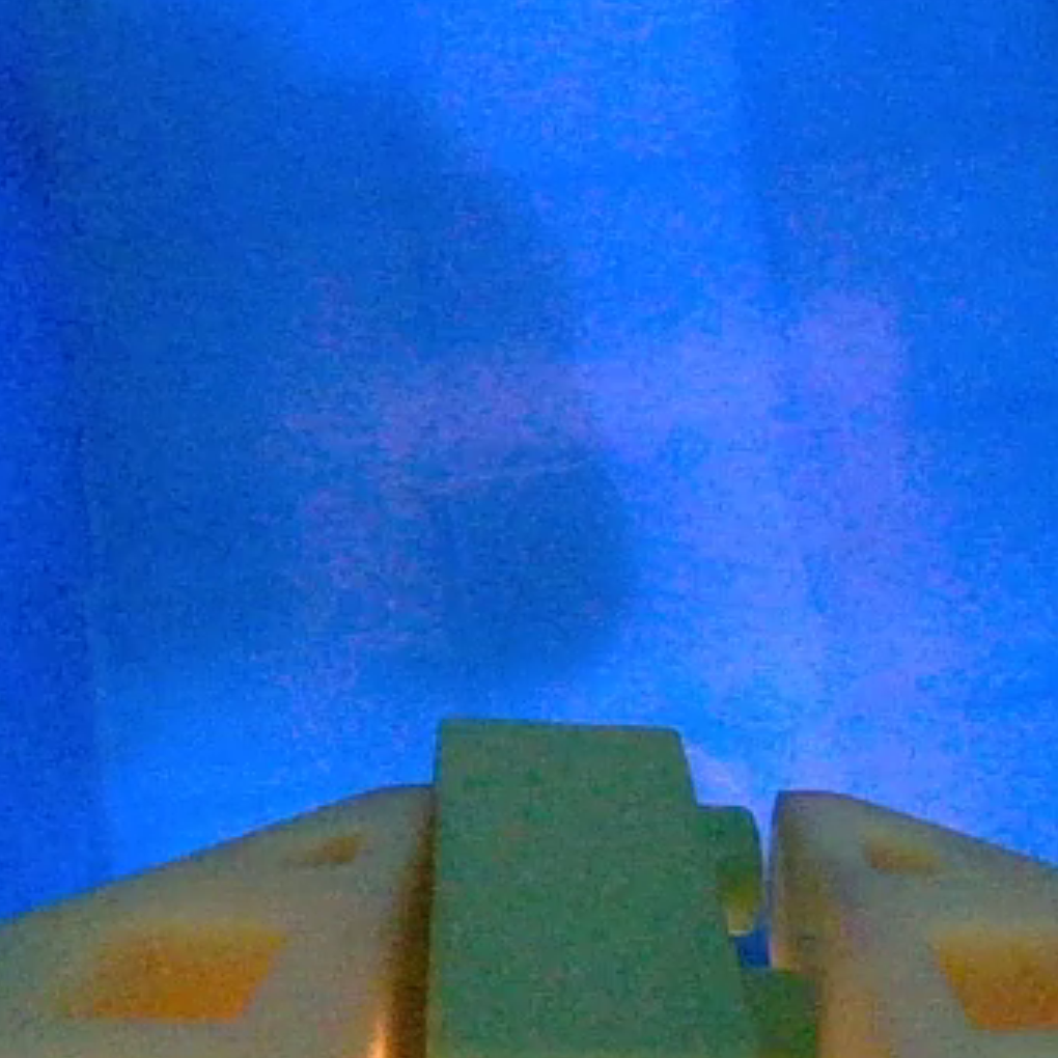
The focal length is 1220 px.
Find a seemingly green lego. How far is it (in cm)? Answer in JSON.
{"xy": [555, 956], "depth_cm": 7.2}
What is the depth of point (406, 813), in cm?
8.4
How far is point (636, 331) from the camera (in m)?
0.141
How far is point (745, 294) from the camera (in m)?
0.141
